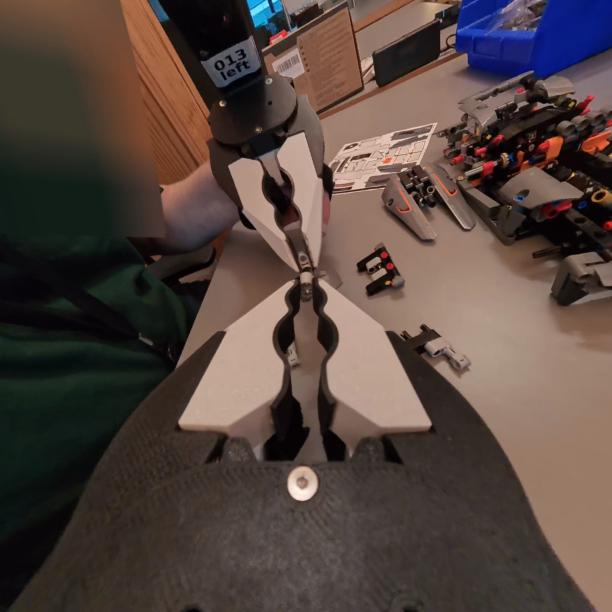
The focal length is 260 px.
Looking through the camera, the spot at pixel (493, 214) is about 21.9 cm away.
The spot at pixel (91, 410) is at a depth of 21.6 cm.
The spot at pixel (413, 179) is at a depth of 27.8 cm.
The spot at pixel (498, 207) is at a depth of 21.4 cm.
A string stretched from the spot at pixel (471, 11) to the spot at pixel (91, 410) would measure 75.6 cm.
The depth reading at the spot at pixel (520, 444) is 13.2 cm.
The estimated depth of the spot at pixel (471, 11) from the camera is 42.1 cm.
